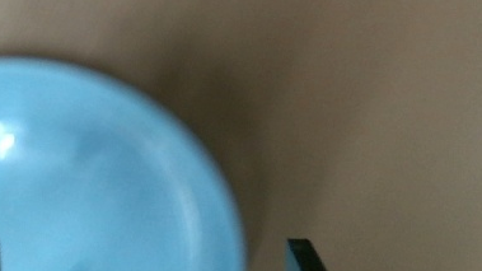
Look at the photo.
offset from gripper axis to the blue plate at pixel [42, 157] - Left: 48 mm, up: 17 mm
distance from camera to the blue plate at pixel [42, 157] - 216 mm
